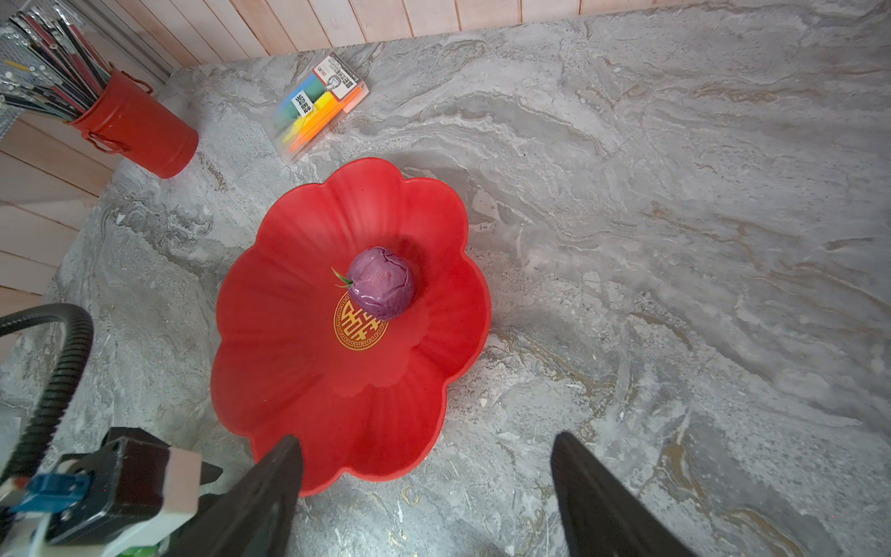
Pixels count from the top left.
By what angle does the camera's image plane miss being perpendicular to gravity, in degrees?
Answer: 25
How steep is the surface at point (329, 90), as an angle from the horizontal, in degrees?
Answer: 1
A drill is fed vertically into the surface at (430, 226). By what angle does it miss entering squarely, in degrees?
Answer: 45
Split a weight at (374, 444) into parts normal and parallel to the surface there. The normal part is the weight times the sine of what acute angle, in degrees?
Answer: 45
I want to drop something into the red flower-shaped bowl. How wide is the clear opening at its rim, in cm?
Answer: 23.3
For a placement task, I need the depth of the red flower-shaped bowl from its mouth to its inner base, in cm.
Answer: 5.0
